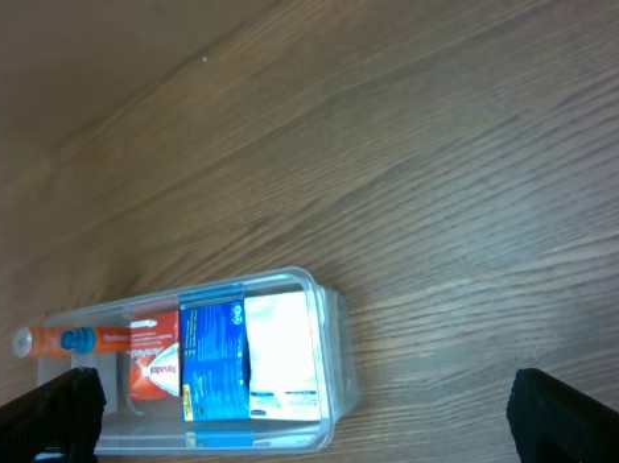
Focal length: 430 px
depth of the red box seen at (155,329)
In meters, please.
It's 0.465 meters away.
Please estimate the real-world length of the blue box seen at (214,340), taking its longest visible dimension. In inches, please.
Somewhere around 4.3 inches.
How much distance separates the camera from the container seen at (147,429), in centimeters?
Around 44.0 centimeters.
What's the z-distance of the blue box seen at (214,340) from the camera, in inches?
It's 16.5 inches away.
